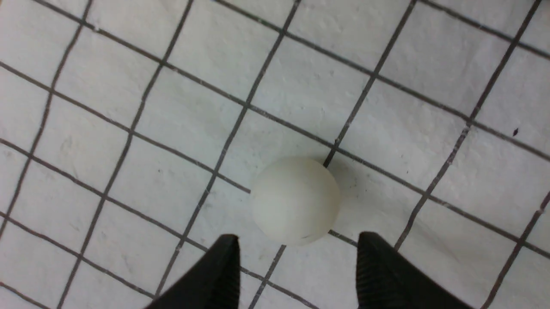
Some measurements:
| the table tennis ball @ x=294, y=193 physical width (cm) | 4 |
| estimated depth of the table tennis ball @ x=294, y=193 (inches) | 7 |
